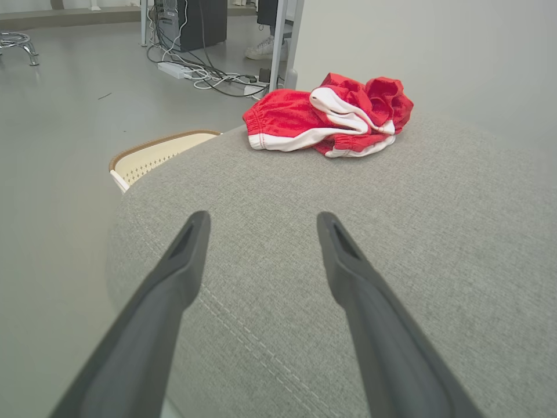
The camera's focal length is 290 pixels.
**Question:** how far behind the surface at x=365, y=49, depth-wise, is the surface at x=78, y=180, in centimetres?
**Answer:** Approximately 11.7 centimetres

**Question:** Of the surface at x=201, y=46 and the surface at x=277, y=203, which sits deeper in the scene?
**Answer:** The surface at x=201, y=46

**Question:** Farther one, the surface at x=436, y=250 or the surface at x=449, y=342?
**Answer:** The surface at x=436, y=250

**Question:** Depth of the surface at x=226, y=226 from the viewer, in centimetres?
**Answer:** Approximately 23.1 centimetres

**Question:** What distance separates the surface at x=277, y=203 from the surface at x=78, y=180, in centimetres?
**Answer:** Approximately 90.2 centimetres

